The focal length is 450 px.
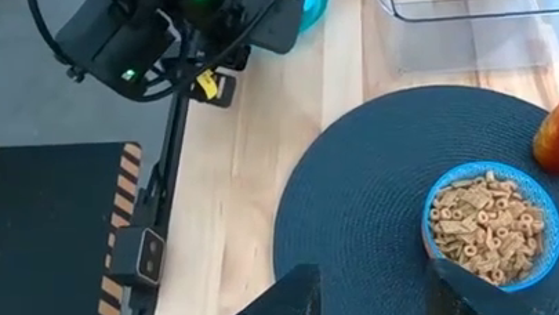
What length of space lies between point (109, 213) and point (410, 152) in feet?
3.836

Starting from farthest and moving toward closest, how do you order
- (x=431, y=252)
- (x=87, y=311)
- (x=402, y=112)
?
(x=87, y=311)
(x=402, y=112)
(x=431, y=252)

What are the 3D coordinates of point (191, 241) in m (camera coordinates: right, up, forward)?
(-0.085, -0.083, 0.447)

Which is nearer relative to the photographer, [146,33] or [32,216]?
[146,33]

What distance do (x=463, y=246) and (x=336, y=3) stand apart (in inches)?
14.24

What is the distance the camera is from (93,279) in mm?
1327

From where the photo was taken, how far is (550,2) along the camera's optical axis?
1.731 feet

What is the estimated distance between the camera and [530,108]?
0.482 meters

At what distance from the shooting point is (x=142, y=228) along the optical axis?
0.402 meters

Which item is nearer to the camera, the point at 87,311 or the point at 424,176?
the point at 424,176

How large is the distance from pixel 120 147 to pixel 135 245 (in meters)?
1.209

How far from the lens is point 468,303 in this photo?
0.075m

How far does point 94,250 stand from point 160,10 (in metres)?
1.162

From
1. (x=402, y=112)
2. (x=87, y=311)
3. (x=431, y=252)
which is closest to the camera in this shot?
(x=431, y=252)

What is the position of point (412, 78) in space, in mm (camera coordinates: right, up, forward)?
(156, 93, 520)

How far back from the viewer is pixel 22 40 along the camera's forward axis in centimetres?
183.2

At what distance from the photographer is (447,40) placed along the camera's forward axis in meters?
0.463

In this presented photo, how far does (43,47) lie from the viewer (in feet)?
5.923

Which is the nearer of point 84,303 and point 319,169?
point 319,169

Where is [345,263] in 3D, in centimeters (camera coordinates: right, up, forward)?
(6.4, -10.1, 41.8)

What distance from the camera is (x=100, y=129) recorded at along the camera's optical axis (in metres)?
1.604

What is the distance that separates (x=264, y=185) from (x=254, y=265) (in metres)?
0.085

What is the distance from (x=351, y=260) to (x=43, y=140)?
57.55 inches
